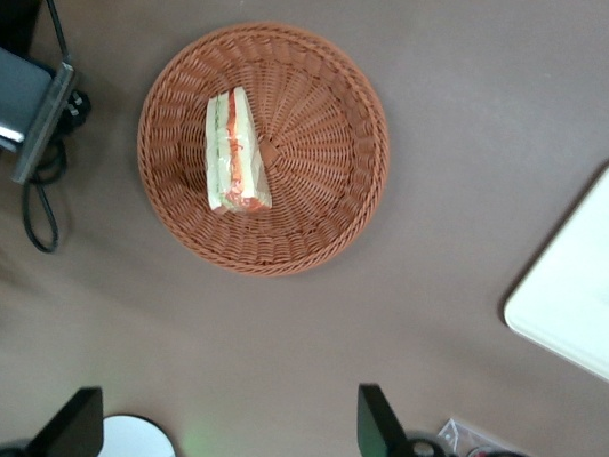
From the viewpoint of this photo, the point at x=486, y=297 is 61.1 cm away.
In the real scene, the point at x=307, y=174 and the point at x=59, y=254 are separated by 37.5 cm, point to point.
In the real scene, the point at x=486, y=297 and the point at x=451, y=367 are separated by 11.6 cm, point to point.
